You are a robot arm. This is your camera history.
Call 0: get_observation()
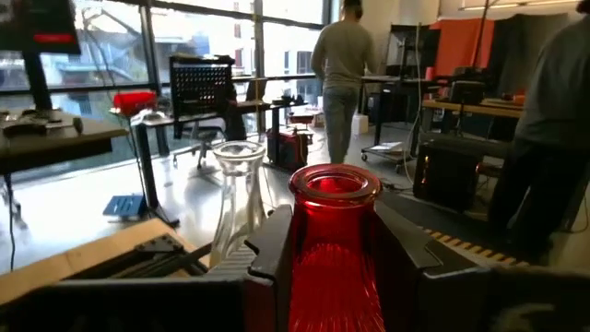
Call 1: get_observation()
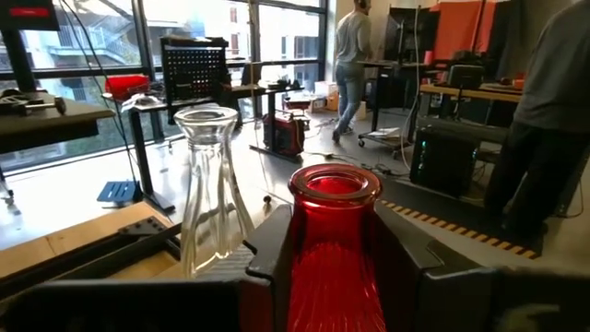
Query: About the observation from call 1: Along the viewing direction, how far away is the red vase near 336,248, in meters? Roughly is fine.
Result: 0.1 metres.
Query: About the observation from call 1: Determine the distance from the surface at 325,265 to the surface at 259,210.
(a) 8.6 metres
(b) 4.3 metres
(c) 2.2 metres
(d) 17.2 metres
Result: c
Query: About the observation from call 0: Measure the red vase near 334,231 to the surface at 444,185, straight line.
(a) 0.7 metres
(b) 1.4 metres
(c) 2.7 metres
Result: c
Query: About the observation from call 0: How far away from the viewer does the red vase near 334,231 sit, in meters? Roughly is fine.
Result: 0.1 metres.
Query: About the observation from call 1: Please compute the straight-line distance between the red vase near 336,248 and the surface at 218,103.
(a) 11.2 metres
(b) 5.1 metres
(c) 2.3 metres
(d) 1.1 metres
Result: c
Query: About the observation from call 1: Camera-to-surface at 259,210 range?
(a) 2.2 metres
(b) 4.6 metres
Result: a
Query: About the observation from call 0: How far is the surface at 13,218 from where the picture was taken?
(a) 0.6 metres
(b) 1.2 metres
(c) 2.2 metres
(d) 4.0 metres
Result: c
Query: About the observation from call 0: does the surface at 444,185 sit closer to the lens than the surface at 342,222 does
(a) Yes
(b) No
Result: b
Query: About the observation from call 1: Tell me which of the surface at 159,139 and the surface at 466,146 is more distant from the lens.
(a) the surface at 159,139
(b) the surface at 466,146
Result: a
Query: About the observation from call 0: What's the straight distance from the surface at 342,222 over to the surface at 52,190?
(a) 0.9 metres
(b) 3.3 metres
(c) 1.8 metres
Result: b
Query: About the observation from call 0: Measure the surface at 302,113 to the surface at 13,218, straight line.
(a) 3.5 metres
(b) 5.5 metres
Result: a
